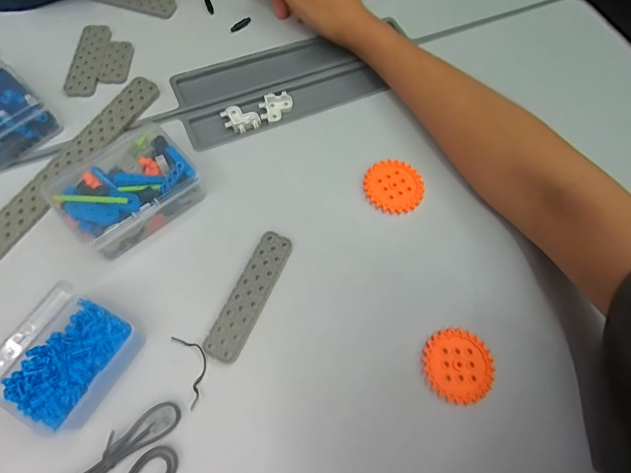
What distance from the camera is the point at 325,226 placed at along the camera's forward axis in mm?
321

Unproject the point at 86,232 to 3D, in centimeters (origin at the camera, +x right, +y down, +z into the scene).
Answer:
(-16.5, -0.3, 29.2)

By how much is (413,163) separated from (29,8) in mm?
419

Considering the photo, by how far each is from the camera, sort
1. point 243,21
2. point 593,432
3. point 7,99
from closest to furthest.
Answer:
point 593,432, point 7,99, point 243,21

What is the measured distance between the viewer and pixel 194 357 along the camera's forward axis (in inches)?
10.77

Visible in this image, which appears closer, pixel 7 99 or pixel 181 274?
pixel 181 274

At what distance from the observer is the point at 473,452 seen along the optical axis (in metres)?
0.259

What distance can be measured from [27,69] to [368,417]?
16.70 inches

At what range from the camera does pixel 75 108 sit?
0.355m

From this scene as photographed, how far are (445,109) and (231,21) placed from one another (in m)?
0.240

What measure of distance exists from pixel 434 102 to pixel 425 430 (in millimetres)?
254

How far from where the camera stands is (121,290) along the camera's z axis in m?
0.290

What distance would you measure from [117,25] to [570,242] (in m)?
0.448

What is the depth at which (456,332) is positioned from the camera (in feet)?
0.943

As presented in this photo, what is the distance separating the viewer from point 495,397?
10.60 inches

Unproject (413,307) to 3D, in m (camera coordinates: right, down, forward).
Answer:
(0.074, 0.054, 0.302)

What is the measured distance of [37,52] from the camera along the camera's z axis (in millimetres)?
385

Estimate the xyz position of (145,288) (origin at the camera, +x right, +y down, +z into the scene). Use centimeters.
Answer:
(-12.3, 3.7, 29.2)

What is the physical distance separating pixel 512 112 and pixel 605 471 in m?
0.253

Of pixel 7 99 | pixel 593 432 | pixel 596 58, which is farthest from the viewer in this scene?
pixel 596 58

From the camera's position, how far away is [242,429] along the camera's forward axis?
0.256m

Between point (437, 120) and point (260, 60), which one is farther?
point (260, 60)

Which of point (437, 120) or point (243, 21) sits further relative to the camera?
point (243, 21)
